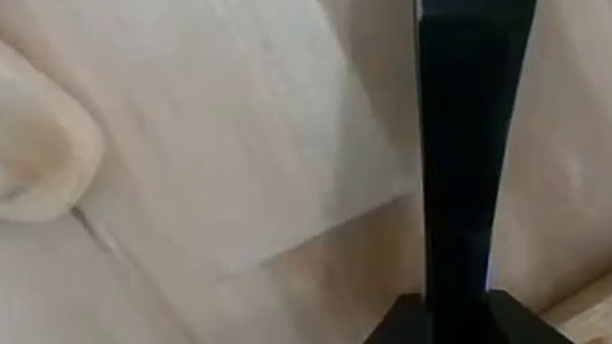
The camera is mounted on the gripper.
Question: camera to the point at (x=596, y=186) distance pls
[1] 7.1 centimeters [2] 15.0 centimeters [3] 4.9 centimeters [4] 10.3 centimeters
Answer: 4

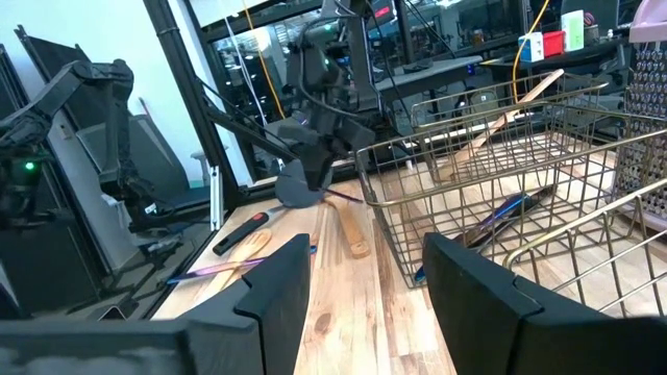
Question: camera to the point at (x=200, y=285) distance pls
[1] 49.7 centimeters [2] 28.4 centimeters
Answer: 1

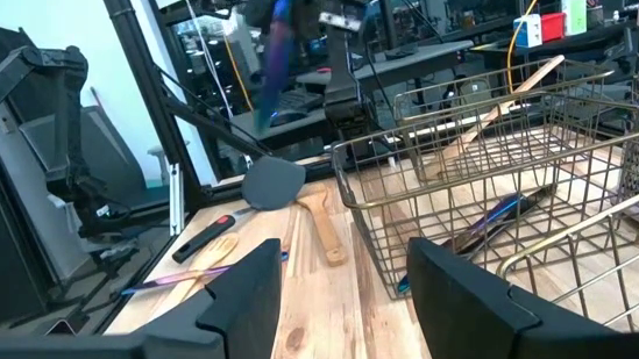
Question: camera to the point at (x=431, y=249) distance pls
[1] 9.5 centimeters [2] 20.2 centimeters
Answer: 1

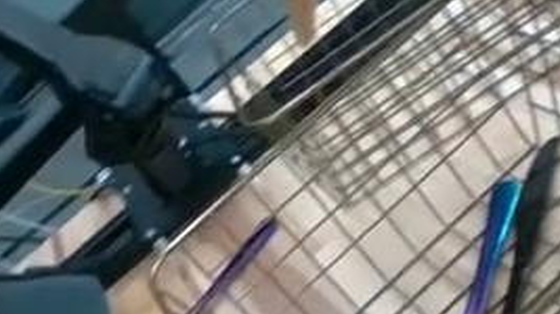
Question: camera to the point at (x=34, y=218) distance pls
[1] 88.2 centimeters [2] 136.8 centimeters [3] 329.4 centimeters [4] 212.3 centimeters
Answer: 1

